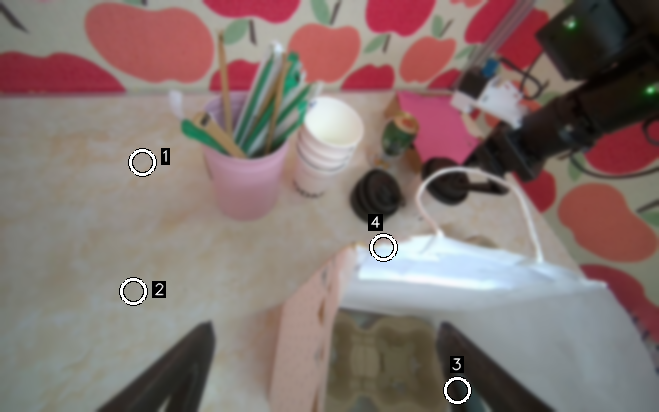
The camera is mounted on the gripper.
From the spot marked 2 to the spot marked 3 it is 379 millimetres.
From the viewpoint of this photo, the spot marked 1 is 386 millimetres away.
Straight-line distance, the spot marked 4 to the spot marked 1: 428 millimetres.
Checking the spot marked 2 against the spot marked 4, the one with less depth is the spot marked 4.
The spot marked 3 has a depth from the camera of 81 millimetres.
